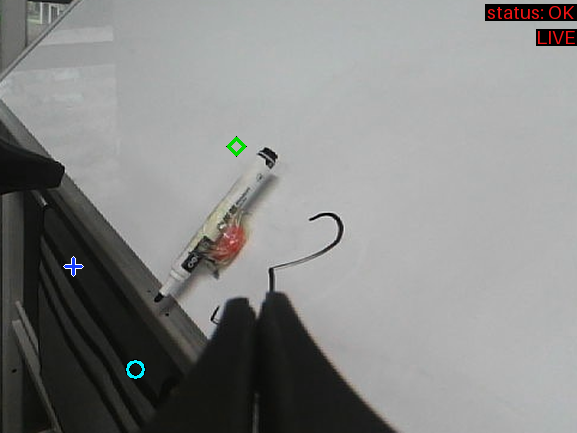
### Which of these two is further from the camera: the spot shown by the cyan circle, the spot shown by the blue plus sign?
spot shown by the blue plus sign

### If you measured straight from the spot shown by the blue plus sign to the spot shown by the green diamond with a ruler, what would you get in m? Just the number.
0.300

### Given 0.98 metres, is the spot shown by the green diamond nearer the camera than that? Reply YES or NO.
YES

